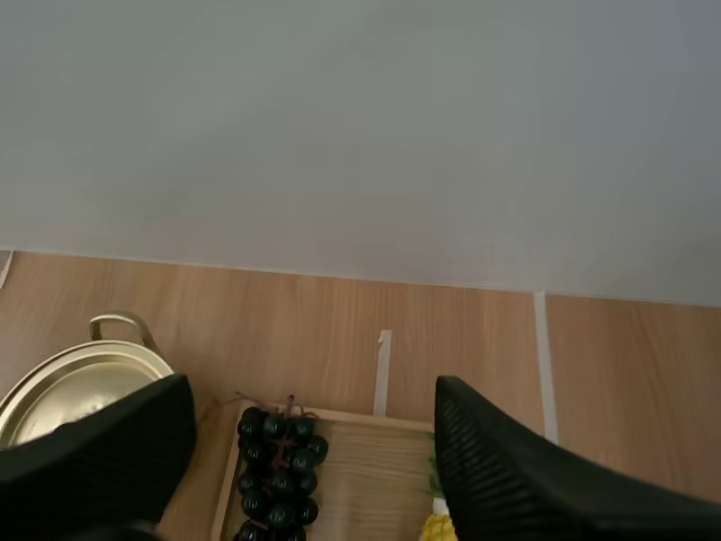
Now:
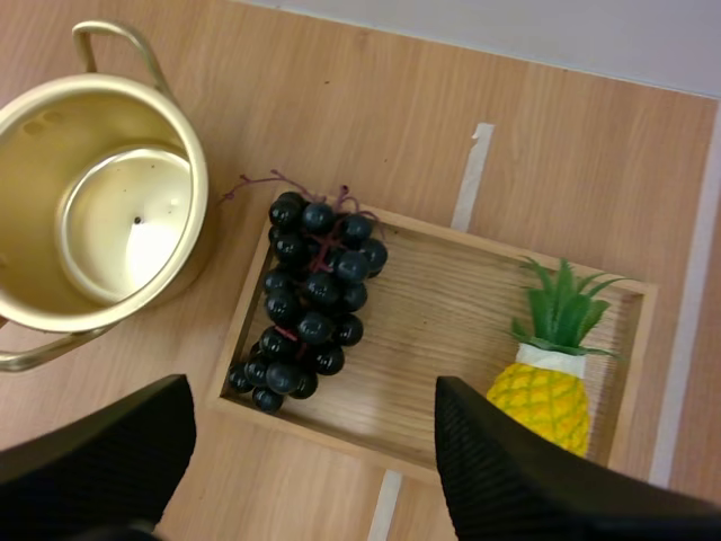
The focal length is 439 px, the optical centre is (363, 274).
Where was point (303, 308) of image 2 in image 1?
[270, 500]
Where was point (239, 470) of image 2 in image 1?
out of view
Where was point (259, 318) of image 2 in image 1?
[236, 512]
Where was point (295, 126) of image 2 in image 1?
[249, 352]
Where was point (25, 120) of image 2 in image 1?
[47, 386]
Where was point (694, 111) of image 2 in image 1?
[520, 302]
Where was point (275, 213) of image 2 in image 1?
[242, 428]
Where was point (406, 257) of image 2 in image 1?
[343, 441]
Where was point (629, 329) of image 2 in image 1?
hidden
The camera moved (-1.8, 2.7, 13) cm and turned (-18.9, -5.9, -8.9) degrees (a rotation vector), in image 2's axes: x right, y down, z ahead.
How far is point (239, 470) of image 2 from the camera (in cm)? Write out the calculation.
Same point in image 1: out of view, so can't triangulate
Depth ≈ 30.4 cm
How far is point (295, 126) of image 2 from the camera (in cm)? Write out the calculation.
Same point in image 1: (249, 352)
Lens distortion: small
Without the rotation = (249, 352) rotated by (18.9, 5.9, 8.9) degrees = (297, 191)
Shift in y = 191 − 126 = 65 px
Pixels from centre = 191 − 274 = -83 px
Depth = (focal length × move down − pixels from centre × move ahead) ÷ shift = (439 × 2.7 − (-83) × 13) ÷ 65 = (1185.3 − (-1079)) ÷ 65 = 2264.3 ÷ 65 = 34.8 cm
